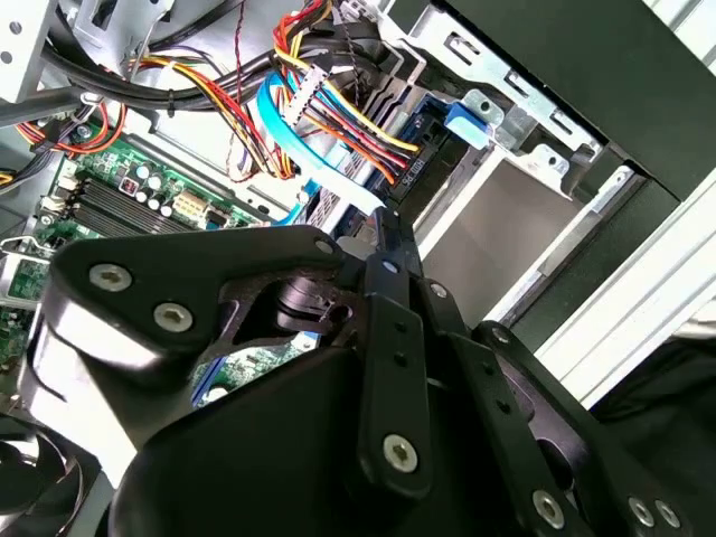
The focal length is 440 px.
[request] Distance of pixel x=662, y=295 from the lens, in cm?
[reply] 39.9 centimetres
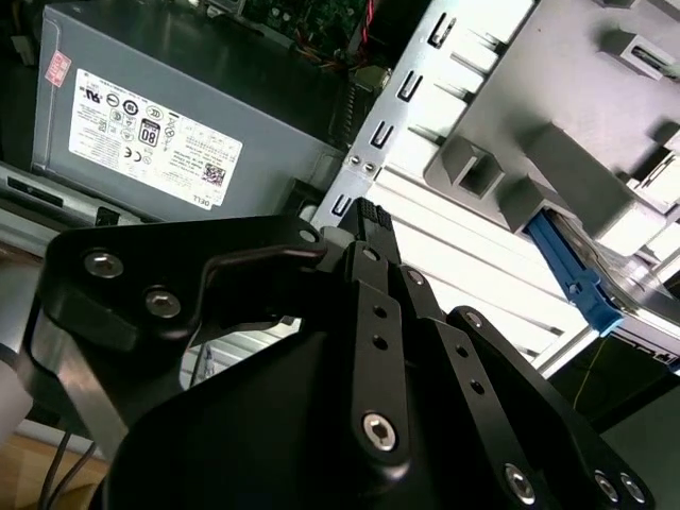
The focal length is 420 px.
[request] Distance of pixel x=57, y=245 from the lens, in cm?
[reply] 7.2 centimetres
